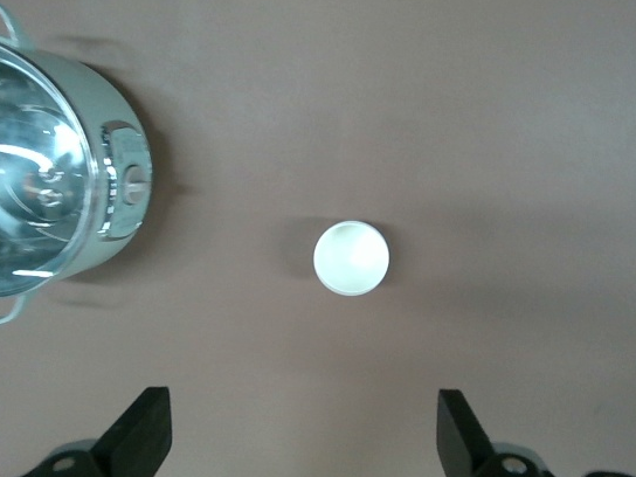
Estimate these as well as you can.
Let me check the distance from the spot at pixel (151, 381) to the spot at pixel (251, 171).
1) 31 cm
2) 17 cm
1)

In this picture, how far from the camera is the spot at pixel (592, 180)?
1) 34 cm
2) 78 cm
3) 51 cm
3)

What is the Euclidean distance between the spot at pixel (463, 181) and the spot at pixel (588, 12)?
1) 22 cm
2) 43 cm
1)

